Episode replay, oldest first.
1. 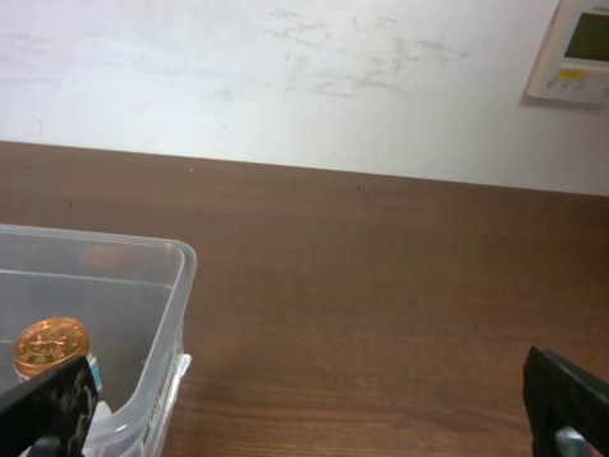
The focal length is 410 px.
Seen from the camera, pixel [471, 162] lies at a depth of 0.630 metres.
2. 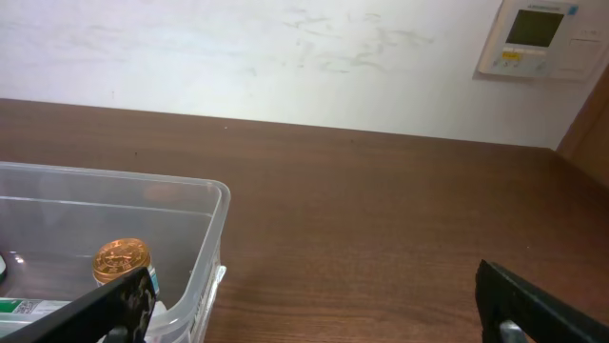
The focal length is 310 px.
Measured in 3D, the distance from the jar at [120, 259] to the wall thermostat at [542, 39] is 0.692 metres.
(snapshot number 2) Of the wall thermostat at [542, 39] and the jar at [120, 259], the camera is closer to the jar.
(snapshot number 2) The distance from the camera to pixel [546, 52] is 0.541 metres.
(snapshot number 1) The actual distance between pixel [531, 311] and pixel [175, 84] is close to 0.508 metres.
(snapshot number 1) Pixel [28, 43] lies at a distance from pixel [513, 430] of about 0.677 metres.
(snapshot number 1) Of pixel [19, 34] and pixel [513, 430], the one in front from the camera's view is pixel [513, 430].
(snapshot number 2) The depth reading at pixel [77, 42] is 0.542 metres.
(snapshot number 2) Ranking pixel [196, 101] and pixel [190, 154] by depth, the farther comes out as pixel [196, 101].
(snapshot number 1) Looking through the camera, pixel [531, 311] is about 0.404 metres away.
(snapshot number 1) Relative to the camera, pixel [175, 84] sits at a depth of 0.556 metres.
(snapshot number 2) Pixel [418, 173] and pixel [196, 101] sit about 0.430 metres from each other.
